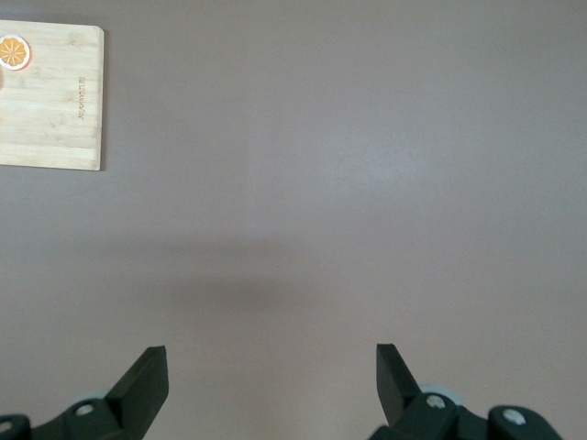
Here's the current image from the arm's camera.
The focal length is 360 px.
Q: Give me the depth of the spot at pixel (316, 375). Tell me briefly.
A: Close to 25.0 inches.
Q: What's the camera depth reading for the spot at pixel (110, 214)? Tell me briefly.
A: Around 24.7 inches.
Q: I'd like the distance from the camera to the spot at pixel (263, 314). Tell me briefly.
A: Around 24.8 inches.
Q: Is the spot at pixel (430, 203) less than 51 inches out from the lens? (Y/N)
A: Y
